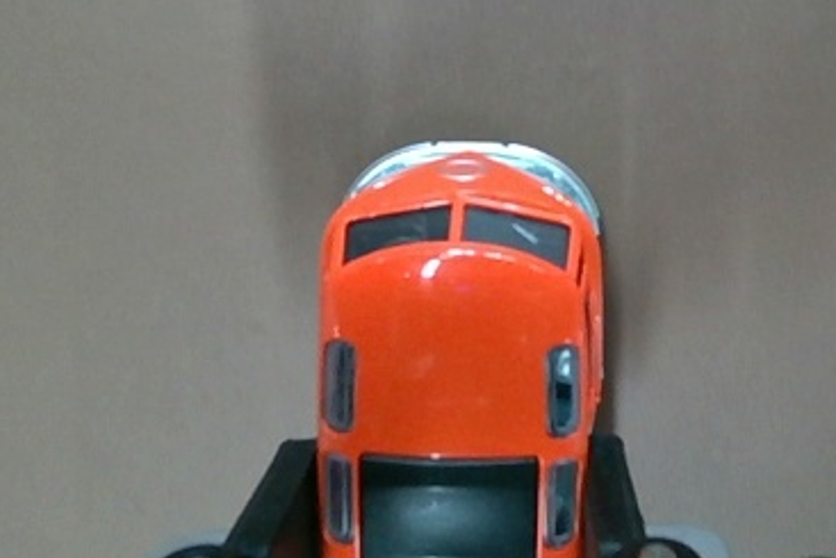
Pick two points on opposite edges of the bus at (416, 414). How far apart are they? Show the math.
Physical size ≈ 4.4 cm
Endpoints: (320, 414), (595, 414)
Size in the image = 595 - 320 = 275 px
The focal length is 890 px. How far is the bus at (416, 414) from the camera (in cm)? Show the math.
Depth = focal length × physical size / size in the image = 890 × 4.4 / 275 = 14.2 cm
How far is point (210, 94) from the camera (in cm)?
18.0
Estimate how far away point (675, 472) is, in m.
0.182
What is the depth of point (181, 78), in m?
0.180
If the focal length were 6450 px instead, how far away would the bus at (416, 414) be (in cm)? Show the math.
Depth = focal length × physical size / size in the image = 6450 × 4.4 / 275 = 103.2 cm
